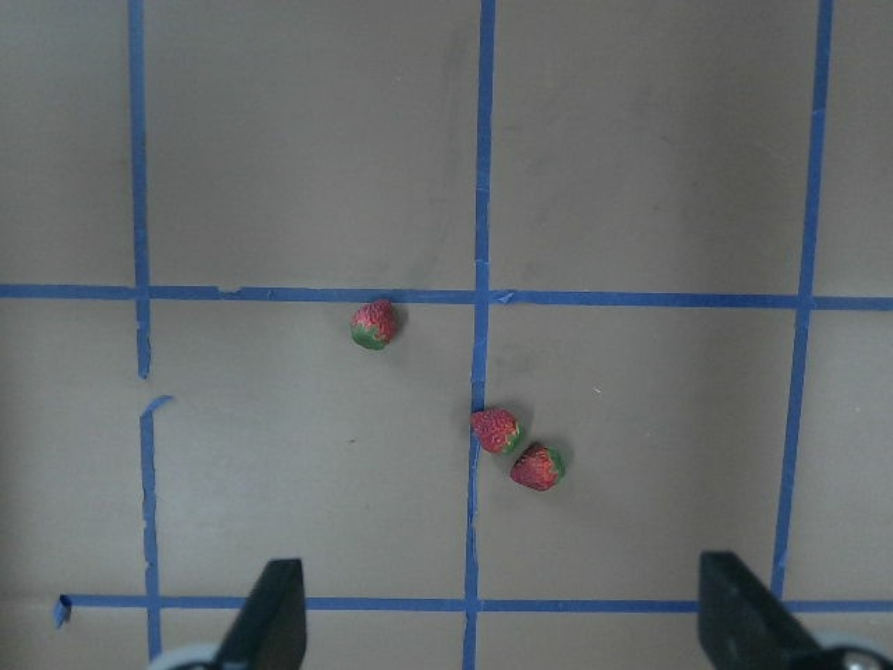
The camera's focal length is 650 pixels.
From the wrist camera view, is the red strawberry @ [497, 429] on the gripper's left side? Write 1 for yes and 0 for no. Answer: 0
tcp to the red strawberry @ [497, 429] along the approach axis, how far
In mm, please. Reply in plain English. Answer: 292 mm from the fingertips.
